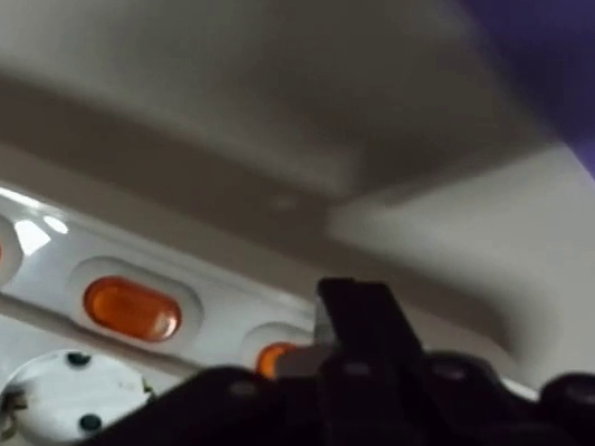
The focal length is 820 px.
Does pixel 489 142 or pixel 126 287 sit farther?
pixel 489 142

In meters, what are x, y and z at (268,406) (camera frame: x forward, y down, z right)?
(0.118, 0.027, -0.004)

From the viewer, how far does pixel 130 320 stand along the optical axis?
178 mm

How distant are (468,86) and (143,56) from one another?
8.1 centimetres

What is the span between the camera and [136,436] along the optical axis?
0.105m

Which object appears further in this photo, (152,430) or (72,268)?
(72,268)

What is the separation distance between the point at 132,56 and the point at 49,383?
0.082 m

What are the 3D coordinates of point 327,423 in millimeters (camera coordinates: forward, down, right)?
(108, 26, 4)

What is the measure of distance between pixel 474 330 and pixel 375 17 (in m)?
0.091

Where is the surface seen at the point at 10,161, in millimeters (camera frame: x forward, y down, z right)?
(180, -14, -65)

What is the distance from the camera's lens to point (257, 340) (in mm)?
185

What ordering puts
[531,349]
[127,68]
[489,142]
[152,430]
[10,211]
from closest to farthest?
1. [152,430]
2. [10,211]
3. [127,68]
4. [489,142]
5. [531,349]

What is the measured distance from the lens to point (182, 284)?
17.8 cm

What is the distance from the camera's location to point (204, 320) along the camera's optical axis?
18.1cm

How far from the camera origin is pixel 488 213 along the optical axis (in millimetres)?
224

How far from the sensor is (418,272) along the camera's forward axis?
0.742 ft

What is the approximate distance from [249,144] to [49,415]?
0.084 meters

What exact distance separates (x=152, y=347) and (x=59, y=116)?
62mm

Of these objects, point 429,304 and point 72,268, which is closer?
point 72,268

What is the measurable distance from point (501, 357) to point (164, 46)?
0.395 ft

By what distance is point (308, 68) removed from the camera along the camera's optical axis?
203 mm

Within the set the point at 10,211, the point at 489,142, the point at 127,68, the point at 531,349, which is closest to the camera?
the point at 10,211

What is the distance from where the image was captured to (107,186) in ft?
0.656
